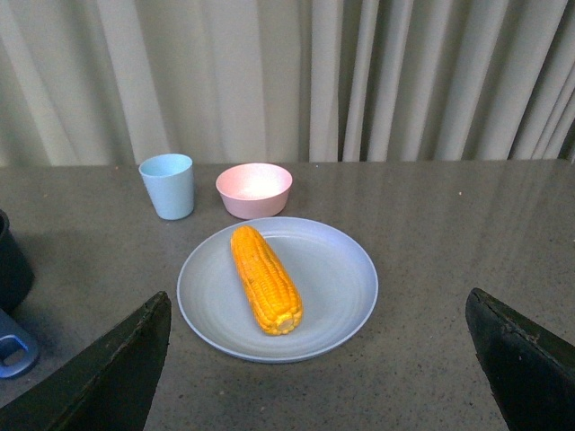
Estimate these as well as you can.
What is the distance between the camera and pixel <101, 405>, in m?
about 0.068 metres
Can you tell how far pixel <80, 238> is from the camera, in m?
about 0.514 metres
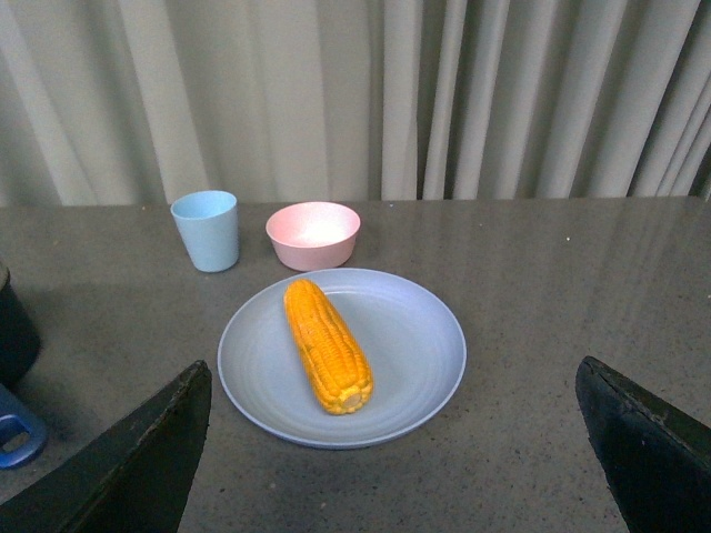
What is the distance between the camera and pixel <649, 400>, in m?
about 0.082 metres
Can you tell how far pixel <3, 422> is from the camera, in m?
about 0.260 metres
